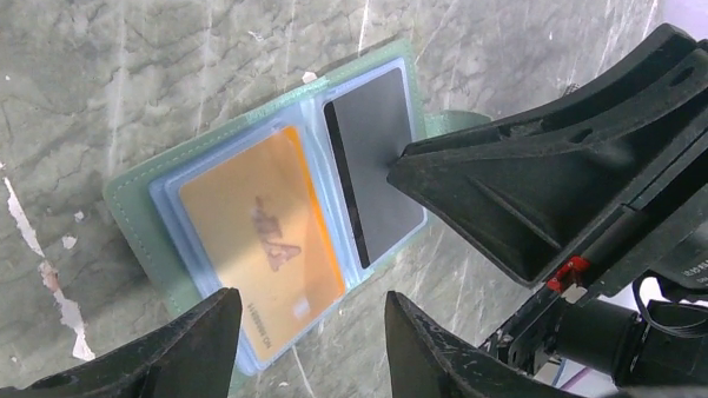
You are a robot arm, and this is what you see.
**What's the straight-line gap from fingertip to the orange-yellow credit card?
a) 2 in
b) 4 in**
a

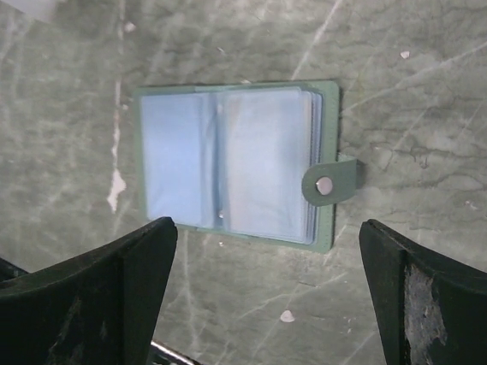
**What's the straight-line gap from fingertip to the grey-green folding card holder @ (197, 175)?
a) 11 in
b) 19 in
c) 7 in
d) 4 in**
d

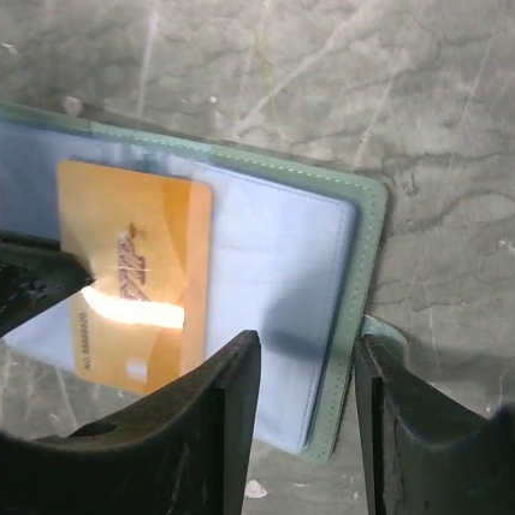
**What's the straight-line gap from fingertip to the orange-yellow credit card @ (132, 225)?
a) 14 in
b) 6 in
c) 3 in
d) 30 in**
c

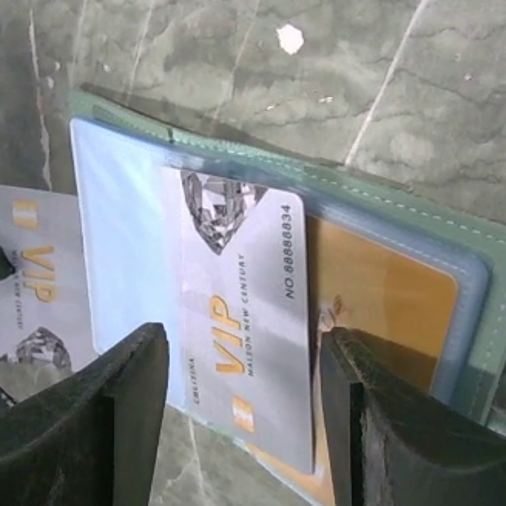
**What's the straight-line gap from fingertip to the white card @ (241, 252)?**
1 in

